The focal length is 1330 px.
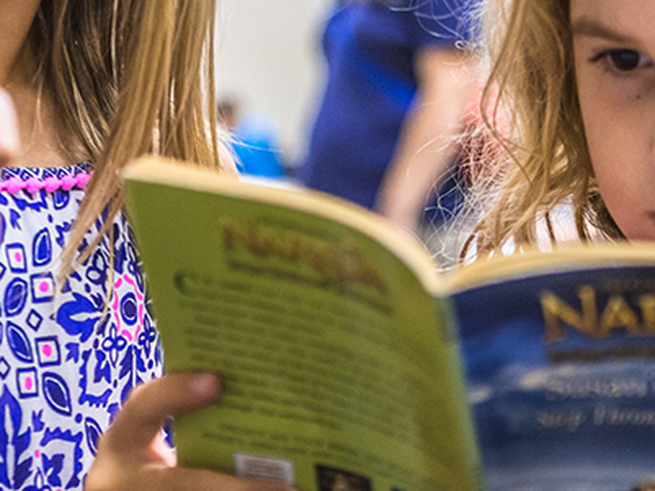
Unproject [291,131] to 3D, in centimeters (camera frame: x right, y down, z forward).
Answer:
(-19, -60, 701)

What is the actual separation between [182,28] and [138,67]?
6 centimetres

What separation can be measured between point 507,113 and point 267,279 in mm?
635

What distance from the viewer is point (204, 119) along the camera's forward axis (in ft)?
3.58

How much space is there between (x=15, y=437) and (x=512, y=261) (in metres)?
0.56

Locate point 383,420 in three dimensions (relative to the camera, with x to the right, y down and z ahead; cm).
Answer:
(3, 8, 62)

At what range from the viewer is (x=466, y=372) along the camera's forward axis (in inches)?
22.3

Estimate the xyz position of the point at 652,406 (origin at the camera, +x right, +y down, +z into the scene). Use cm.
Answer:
(14, 7, 57)

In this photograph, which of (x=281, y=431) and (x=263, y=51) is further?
(x=263, y=51)

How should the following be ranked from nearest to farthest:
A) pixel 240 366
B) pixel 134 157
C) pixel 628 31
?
1. pixel 240 366
2. pixel 628 31
3. pixel 134 157

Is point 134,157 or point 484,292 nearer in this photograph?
point 484,292

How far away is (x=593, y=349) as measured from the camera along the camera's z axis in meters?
0.57

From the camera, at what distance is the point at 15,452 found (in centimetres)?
101

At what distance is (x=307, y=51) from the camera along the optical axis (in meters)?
6.86

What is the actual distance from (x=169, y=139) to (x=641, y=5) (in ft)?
1.32

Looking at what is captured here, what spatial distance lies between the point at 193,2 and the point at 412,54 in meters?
1.46

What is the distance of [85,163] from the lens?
3.59 ft

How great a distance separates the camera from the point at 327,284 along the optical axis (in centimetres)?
60

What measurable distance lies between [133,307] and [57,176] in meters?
0.12

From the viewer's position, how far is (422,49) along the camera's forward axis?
247 centimetres

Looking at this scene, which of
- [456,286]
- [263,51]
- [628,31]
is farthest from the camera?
[263,51]

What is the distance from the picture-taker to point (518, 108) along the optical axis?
1.14 metres
